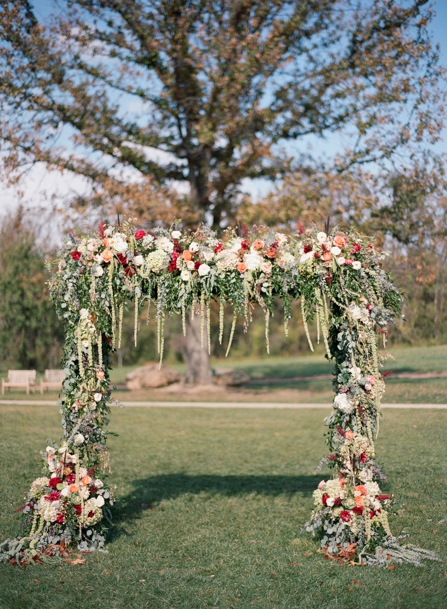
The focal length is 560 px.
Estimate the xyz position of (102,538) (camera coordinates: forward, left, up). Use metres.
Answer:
(5.68, 1.23, -2.36)

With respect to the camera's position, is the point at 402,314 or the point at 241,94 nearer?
the point at 402,314

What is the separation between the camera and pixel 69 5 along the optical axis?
16.8 meters

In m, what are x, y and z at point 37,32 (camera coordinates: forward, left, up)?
(15.36, 5.07, 7.43)

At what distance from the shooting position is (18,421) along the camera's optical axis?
12.1m

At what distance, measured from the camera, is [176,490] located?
794cm

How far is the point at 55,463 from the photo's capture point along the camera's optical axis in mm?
5586

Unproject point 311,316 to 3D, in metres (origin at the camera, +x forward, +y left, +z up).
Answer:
(5.48, -0.86, -0.12)

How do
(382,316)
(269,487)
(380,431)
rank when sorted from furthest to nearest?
(380,431)
(269,487)
(382,316)

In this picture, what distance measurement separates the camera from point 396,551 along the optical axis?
17.3 ft

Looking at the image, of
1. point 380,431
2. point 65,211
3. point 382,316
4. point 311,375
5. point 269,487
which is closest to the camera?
point 382,316

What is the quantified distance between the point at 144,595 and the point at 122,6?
648 inches

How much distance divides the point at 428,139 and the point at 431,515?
1099 centimetres

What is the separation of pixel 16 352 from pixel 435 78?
1899 centimetres

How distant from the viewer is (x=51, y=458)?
559 centimetres

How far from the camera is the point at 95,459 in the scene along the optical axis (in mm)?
5848

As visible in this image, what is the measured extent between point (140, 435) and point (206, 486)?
413 cm

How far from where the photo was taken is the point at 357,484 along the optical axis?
5.47 metres

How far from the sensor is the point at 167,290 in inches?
219

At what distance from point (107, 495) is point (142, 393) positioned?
523 inches

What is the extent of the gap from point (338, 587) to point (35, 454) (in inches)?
251

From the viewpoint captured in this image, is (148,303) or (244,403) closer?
(148,303)
